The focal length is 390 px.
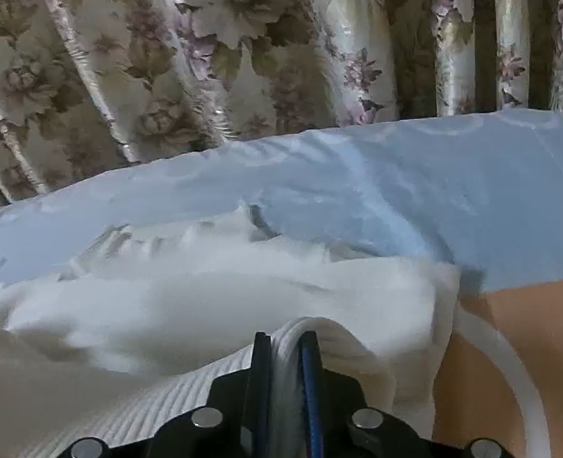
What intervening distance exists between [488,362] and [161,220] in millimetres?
316

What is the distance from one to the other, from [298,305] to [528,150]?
11.01 inches

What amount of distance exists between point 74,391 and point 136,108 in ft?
1.843

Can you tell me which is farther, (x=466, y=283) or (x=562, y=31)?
(x=562, y=31)

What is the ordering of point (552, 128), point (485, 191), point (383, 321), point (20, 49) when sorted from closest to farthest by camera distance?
point (383, 321), point (485, 191), point (552, 128), point (20, 49)

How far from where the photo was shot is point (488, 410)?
0.564 feet

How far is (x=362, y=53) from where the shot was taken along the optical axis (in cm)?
46.8

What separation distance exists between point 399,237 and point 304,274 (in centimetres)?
8.6

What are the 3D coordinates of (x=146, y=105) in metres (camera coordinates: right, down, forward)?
(-0.243, -0.226, 0.649)

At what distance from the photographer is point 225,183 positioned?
0.395 m

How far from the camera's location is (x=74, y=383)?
20.0 centimetres

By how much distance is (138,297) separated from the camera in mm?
265

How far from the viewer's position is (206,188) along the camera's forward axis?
1.304 feet

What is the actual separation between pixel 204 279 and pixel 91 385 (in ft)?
0.355

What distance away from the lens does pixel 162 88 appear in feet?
2.125

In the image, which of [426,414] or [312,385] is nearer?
[312,385]

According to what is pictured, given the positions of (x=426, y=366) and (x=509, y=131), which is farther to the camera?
(x=509, y=131)

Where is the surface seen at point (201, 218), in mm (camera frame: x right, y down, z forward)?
(-74, -10, 355)

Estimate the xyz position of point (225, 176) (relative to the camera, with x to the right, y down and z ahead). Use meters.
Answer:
(-0.060, -0.056, 0.406)

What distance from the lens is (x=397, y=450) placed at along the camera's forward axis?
0.063m

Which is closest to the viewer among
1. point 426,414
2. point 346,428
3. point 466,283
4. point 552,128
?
point 346,428

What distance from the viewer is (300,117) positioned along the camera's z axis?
64.5cm

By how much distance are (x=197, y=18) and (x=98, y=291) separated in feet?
1.217
